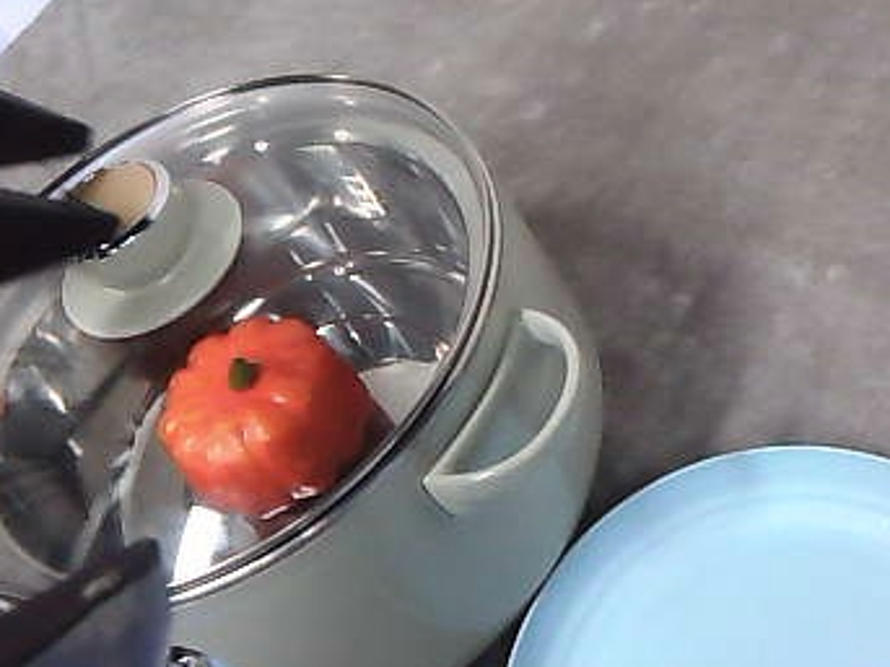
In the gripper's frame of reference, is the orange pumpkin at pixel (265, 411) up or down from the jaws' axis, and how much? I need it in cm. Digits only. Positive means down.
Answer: 11.3
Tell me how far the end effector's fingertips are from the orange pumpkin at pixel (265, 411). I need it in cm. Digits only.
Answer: 33.0
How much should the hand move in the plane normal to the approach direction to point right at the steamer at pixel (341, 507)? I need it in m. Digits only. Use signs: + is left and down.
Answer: 0.061, 0.106
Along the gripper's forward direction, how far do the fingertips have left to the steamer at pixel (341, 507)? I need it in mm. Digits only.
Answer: 204
